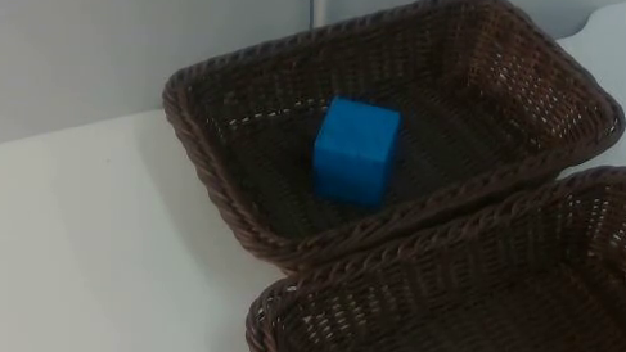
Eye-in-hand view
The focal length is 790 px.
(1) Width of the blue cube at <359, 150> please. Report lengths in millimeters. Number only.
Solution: 53
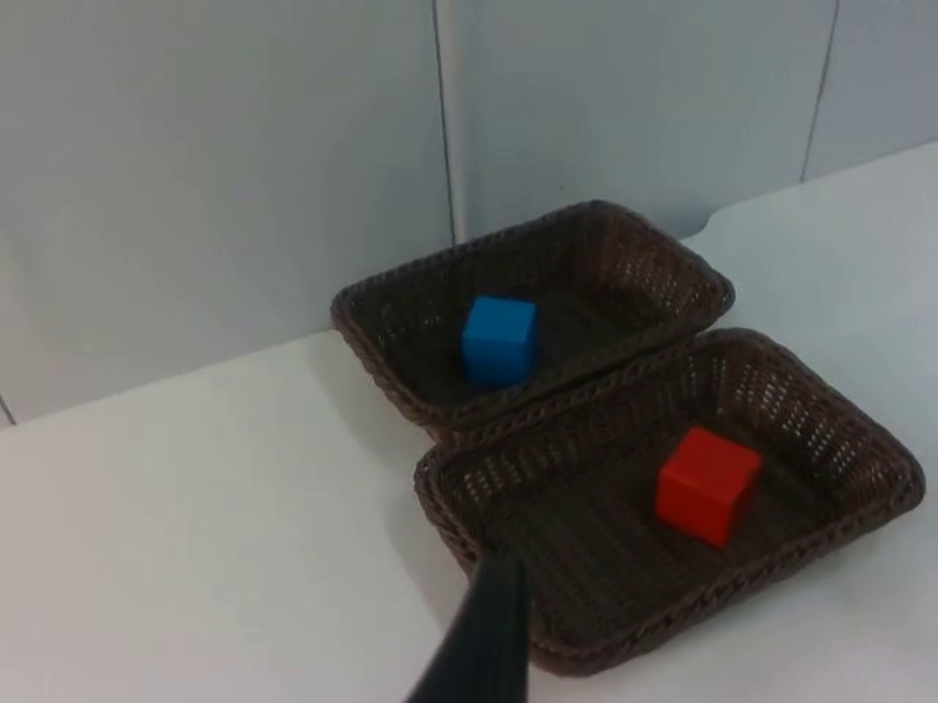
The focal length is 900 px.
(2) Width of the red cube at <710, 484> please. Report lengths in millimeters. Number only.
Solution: 53
